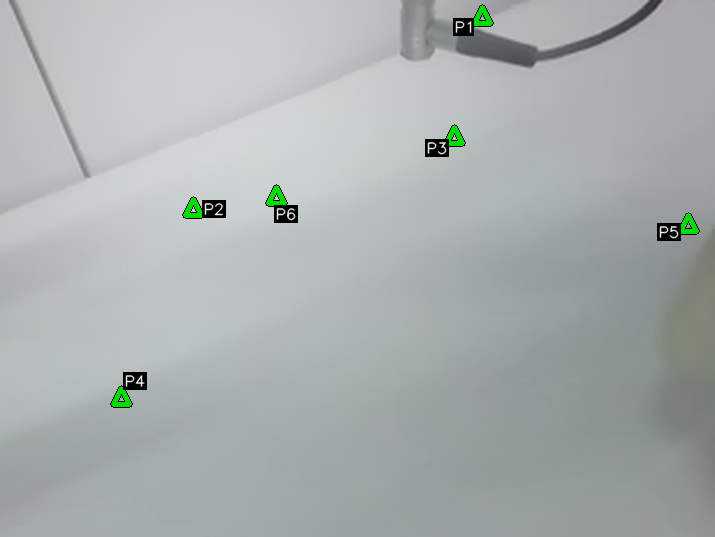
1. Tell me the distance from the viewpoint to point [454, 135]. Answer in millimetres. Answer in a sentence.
It's about 761 mm away.
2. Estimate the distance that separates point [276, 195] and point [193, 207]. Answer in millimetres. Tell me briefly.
Roughly 52 mm in a straight line.
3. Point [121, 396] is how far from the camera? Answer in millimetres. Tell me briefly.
Estimated at 602 mm.
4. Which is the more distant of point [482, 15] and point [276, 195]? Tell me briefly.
Point [482, 15].
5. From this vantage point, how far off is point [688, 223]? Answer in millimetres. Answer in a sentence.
Its depth is about 596 mm.
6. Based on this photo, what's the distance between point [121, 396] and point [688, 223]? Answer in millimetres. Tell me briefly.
Estimated: 253 mm.
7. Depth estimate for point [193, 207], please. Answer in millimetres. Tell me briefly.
781 mm or so.
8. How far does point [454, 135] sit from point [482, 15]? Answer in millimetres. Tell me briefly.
Around 210 mm, point to point.
